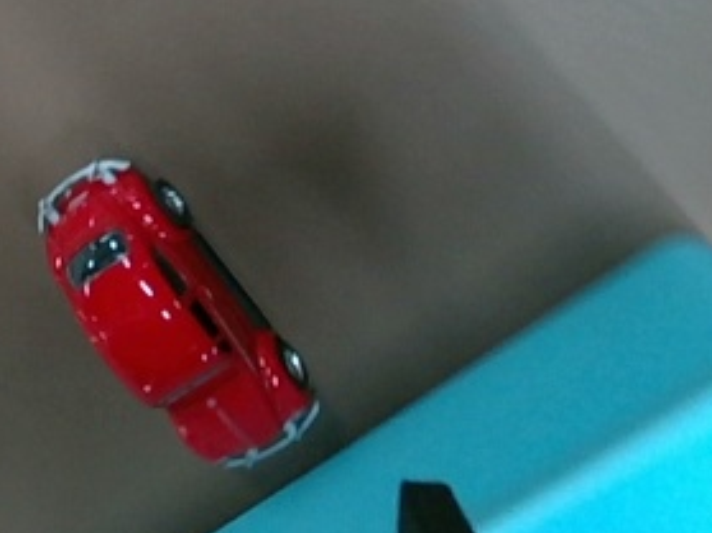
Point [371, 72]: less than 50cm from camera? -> Yes
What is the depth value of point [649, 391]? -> Around 26.2cm.
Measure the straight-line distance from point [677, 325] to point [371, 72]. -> Roughly 11.3cm in a straight line.
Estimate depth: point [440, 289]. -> Close to 34.0cm.
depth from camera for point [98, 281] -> It's roughly 29.7cm from the lens.
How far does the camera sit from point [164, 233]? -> Estimated at 30.7cm.
